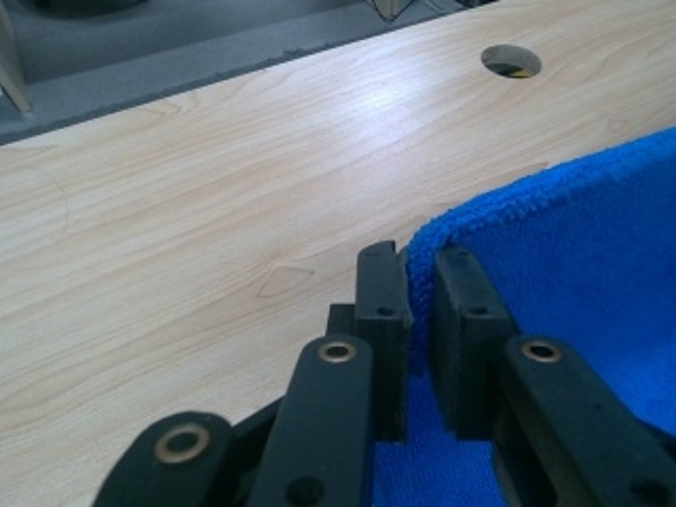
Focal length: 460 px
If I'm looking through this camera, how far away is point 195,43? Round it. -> 145 cm.
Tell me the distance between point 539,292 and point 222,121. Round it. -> 24 cm.
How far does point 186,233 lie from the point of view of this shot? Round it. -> 26 cm.
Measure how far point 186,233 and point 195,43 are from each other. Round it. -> 140 cm.
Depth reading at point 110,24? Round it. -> 152 cm.
